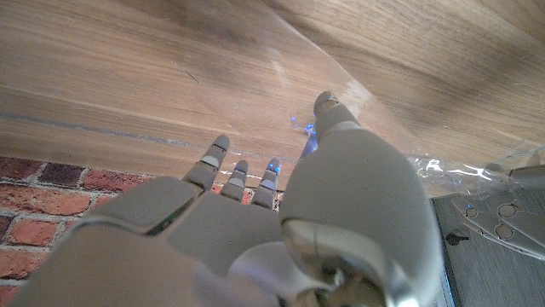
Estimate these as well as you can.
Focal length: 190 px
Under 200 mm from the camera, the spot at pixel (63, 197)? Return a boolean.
False
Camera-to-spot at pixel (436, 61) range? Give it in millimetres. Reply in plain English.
Depth: 210 mm.
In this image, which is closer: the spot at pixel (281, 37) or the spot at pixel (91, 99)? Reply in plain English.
It's the spot at pixel (281, 37).
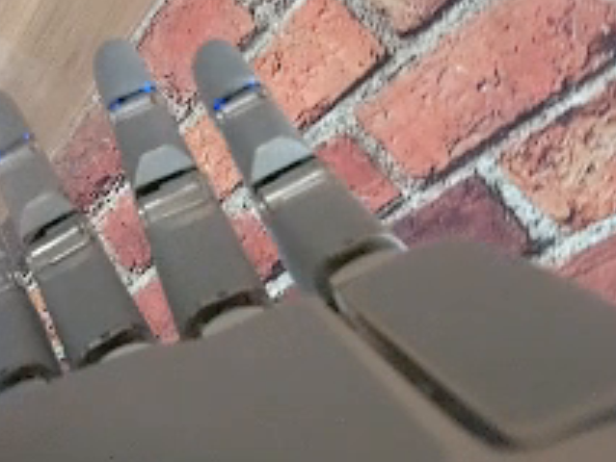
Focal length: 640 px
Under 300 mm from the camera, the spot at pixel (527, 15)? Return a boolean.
False
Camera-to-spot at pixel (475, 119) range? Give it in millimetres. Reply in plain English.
Depth: 437 mm.
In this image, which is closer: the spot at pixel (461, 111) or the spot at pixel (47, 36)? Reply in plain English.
It's the spot at pixel (47, 36).
